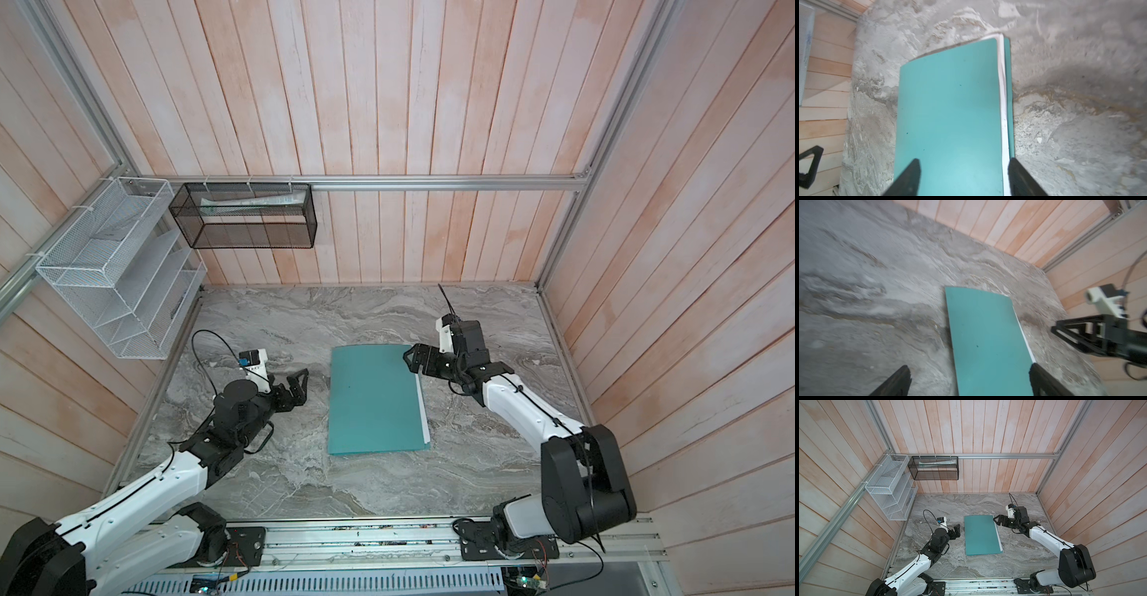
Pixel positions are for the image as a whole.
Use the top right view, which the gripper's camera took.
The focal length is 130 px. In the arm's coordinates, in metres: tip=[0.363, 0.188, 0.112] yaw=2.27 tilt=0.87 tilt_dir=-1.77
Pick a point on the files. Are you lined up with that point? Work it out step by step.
Files: pixel (1004, 107)
Spot straight below the gripper: (1005, 143)
Error right in the picture ≈ 0.001 m
Error up in the picture ≈ 0.042 m
Picture right, in the arm's axes = (cos(yaw), sin(yaw)) = (cos(2.27), sin(2.27)) = (-0.644, 0.765)
Picture up, in the arm's axes = (-sin(yaw), cos(yaw)) = (-0.765, -0.644)
Move = error right × picture right + error up × picture up = 0.001 × (-0.644, 0.765) + 0.042 × (-0.765, -0.644) = (-0.033, -0.026) m
Goal = tip + move = (0.363, 0.188) + (-0.033, -0.026) = (0.330, 0.162) m
Distance to move = √((-0.033)² + (-0.026)²) = 0.042 m
Lined up (within 0.02 m)? 0.042 ≥ 0.02, so no
